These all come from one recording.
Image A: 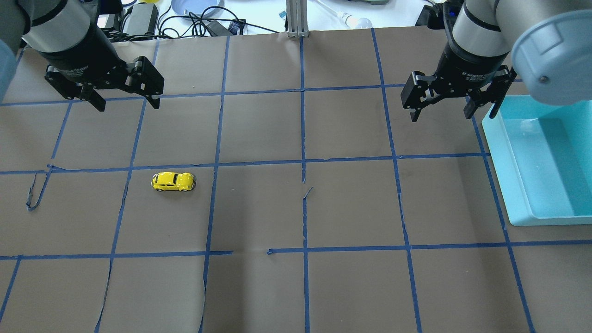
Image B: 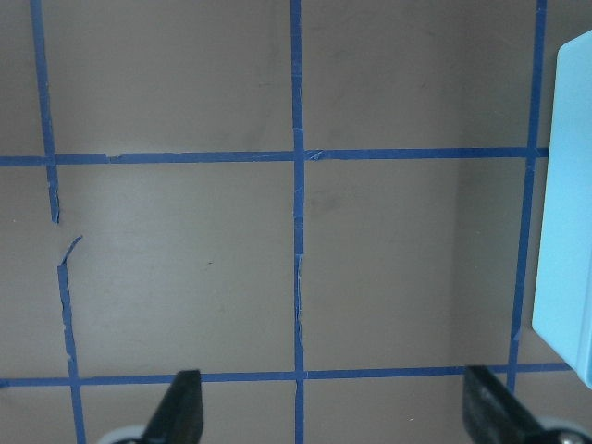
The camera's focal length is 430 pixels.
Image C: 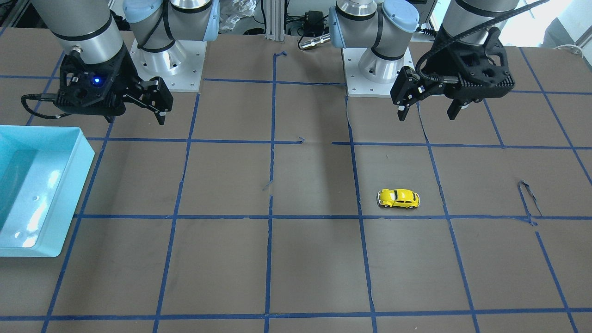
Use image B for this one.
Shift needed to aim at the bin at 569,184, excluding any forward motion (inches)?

right: 9.5 in / up: 2.6 in

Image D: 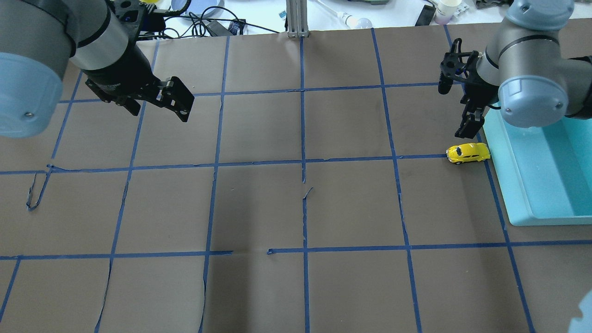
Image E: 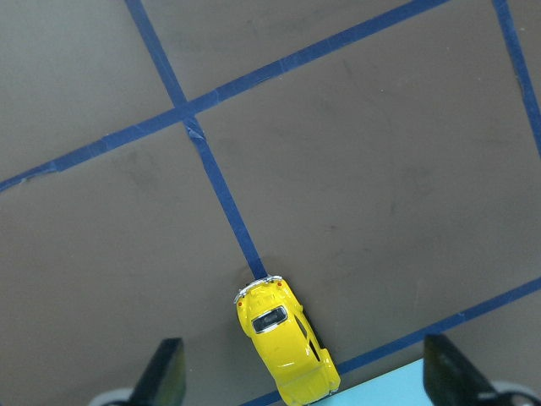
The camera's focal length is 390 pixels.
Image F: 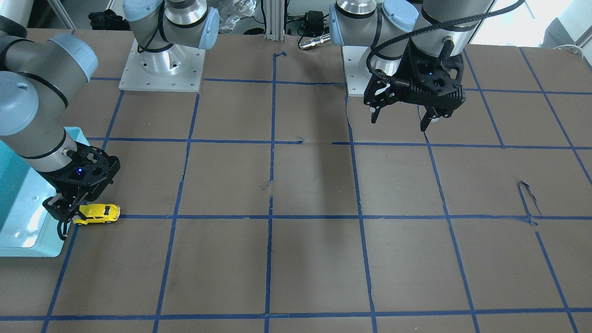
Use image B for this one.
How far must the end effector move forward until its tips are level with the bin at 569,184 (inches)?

approx. 9.9 in

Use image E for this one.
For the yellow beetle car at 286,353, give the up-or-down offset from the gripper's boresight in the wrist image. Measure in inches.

down: 2.4 in

